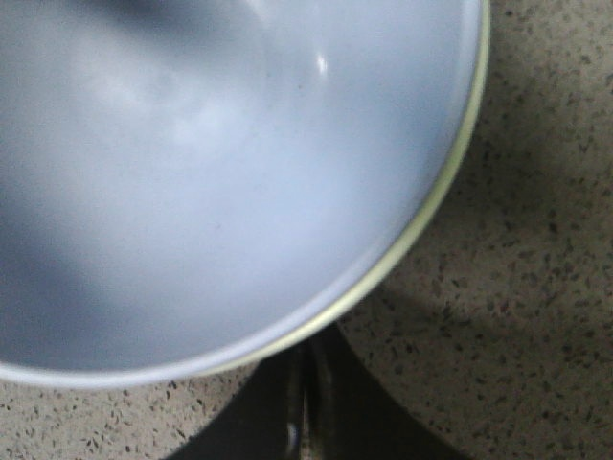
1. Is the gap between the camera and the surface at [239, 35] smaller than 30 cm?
Yes.
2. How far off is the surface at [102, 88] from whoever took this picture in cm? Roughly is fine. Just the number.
14
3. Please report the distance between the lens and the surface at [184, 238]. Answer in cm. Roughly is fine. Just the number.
13
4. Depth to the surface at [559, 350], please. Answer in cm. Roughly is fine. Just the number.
13
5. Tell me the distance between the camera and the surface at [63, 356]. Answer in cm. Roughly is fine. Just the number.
9
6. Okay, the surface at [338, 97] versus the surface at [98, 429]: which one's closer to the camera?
surface at [338, 97]
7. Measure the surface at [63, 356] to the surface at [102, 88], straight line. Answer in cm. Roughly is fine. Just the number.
9
